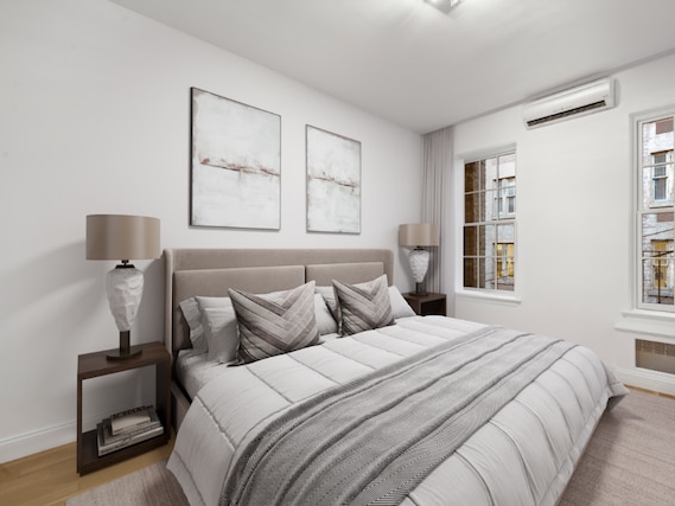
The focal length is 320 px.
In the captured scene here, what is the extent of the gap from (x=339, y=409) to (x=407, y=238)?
287 cm

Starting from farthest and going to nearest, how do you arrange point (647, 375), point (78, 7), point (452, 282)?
point (452, 282) → point (647, 375) → point (78, 7)

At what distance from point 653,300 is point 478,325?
5.59 feet

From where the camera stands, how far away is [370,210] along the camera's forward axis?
3.78 meters

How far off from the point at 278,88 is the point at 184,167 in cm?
117

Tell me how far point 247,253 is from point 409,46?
6.94 feet

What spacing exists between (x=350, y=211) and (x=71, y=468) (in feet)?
9.45

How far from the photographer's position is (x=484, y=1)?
79.2 inches

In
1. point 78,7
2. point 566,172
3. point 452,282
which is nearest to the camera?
point 78,7

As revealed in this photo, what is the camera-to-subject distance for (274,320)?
80.2 inches

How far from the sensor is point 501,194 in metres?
3.80

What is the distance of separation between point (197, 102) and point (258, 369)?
2042mm

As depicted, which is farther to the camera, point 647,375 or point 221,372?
point 647,375

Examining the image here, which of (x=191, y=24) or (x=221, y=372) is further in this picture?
(x=191, y=24)

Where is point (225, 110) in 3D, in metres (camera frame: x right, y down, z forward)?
(-0.90, -1.16, 2.64)

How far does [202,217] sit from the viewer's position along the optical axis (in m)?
2.55

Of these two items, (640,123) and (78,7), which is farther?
(640,123)

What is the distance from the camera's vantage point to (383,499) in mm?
861

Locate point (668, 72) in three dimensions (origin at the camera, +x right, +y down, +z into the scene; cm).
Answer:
(278, -151, 253)

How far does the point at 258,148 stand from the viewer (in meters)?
2.82

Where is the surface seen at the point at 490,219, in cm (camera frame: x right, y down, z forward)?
(192, -42, 389)

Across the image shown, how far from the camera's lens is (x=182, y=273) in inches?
91.5

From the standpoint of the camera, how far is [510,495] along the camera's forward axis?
985mm
